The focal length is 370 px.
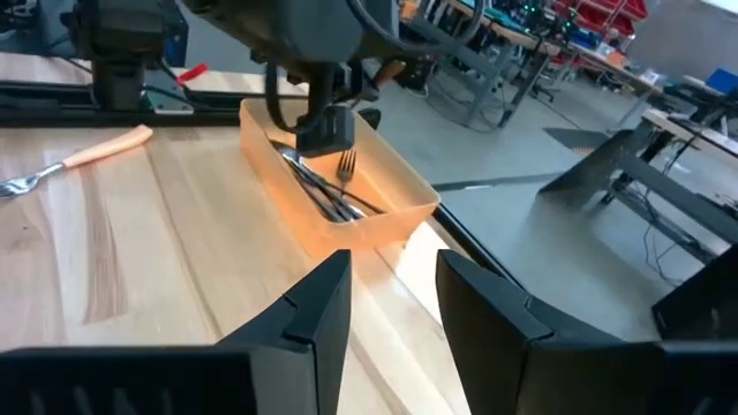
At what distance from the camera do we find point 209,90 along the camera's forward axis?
1.951 ft

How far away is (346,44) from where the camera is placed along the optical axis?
0.740 feet

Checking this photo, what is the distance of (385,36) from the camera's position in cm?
26.7

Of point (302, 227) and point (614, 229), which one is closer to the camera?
point (302, 227)

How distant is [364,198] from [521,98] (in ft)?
11.538

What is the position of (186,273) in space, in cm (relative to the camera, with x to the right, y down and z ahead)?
(-17.5, 6.5, 35.9)

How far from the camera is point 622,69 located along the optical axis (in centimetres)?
456.0

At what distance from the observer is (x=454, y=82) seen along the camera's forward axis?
149.57 inches

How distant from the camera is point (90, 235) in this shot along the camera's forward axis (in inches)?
13.92

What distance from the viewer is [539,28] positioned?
10.238 feet

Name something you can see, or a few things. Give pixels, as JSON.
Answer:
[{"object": "orange tray", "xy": [392, 212]}]

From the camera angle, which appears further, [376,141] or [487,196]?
[487,196]

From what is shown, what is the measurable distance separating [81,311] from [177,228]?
11.8 cm

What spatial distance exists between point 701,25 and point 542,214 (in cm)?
382.3

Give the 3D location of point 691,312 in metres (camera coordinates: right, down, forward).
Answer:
(1.669, 0.553, 1.924)

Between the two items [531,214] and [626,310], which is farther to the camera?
[531,214]

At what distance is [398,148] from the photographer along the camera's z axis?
267.9cm

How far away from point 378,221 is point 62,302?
29.6cm
